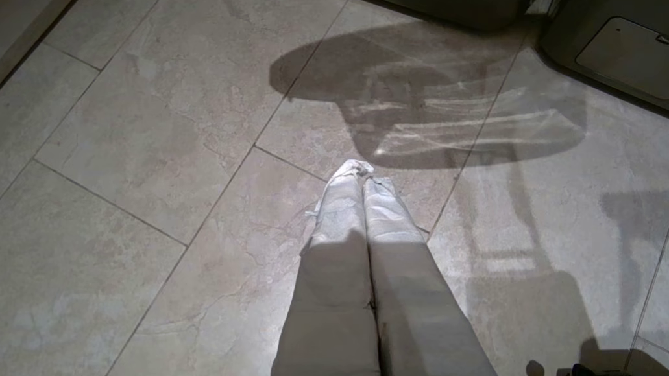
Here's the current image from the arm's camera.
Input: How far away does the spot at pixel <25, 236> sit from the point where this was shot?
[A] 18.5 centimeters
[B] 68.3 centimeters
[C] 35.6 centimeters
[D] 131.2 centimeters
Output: [B]
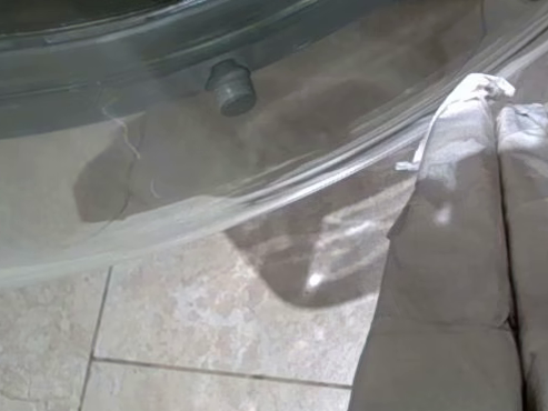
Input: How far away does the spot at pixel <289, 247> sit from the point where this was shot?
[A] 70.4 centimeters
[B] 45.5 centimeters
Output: [A]
